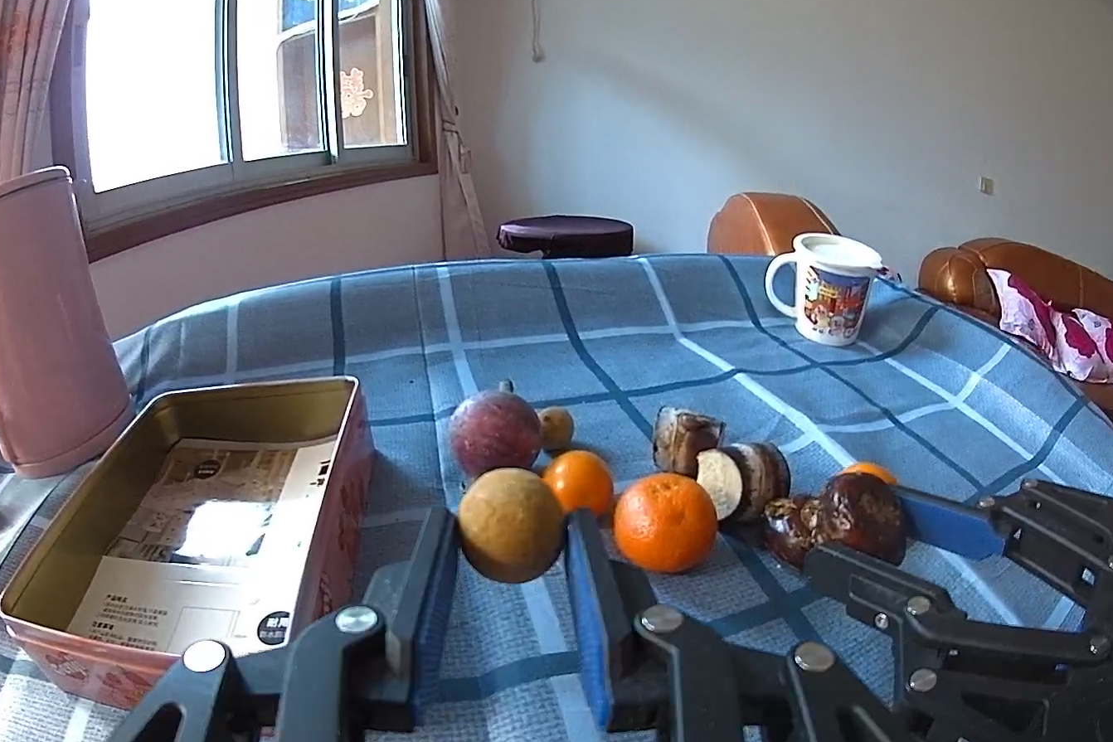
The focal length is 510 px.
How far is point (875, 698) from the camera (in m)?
0.05
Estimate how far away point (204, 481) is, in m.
0.27
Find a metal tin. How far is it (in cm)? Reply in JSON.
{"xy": [120, 671], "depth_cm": 11.7}
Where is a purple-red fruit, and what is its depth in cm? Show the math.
Pixel: (493, 424)
Opposite edges: (449, 438), (539, 424)
Size in pixels = √((539 − 449)² + (438 − 424)²) = 91 px
Actual size ≈ 4.6 cm
Depth = focal length × actual size ÷ size in pixels = 510 × 4.6 ÷ 91 = 25.8 cm
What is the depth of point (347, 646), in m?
0.07
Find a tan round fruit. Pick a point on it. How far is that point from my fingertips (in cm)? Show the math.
Where the fingertips would meet: at (508, 527), depth ≈ 13.1 cm
Tan round fruit: at (512, 518), depth ≈ 10.8 cm
Ahead = object depth − fingertip depth = 10.8 − 13.1 = -2.3 cm
Right of the fingertips ≈ 0.1 cm
Down from the fingertips ≈ -0.8 cm
Straight-line distance = √(ahead² + right² + down²) = √((-2.3)² + 0.1² + (-0.8)²) = 2.4 cm
